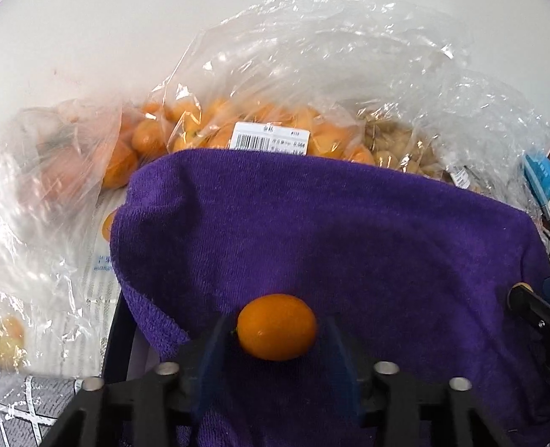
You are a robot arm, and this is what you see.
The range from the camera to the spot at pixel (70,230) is 11.7 cm.
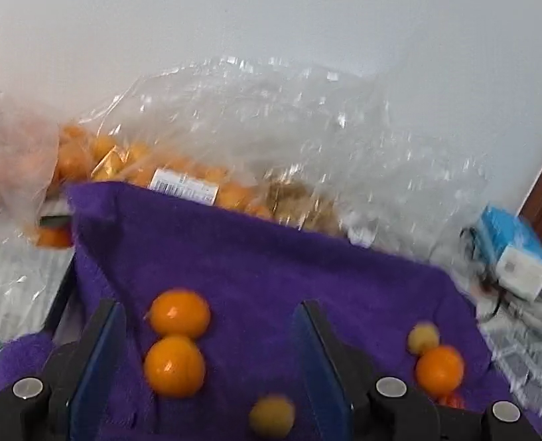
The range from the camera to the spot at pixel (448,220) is 48.6 cm.
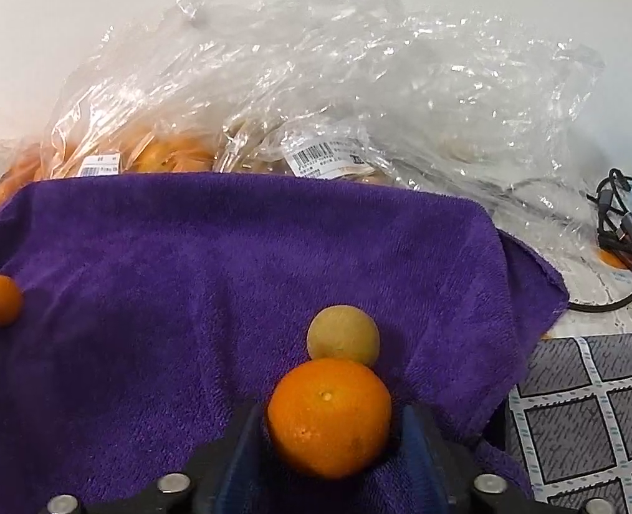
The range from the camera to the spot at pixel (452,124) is 25.7 cm.
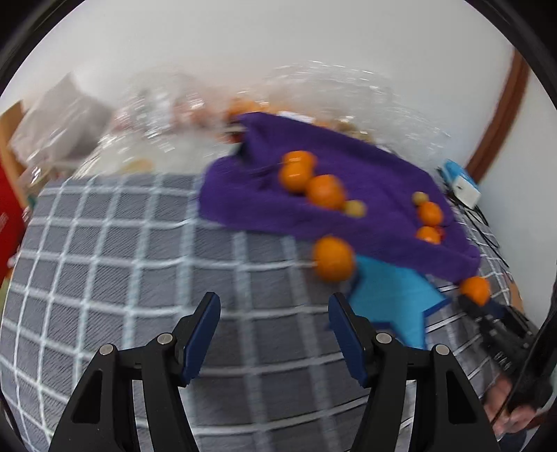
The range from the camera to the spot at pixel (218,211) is 16.8 cm.
